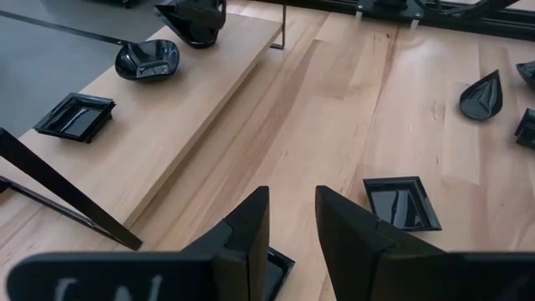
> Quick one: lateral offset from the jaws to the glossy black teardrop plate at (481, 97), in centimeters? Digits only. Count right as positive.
+28.4
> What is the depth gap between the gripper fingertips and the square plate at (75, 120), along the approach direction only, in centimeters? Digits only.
21.1
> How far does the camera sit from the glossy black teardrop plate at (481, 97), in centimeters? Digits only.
37.3
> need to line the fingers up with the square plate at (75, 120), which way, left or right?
left
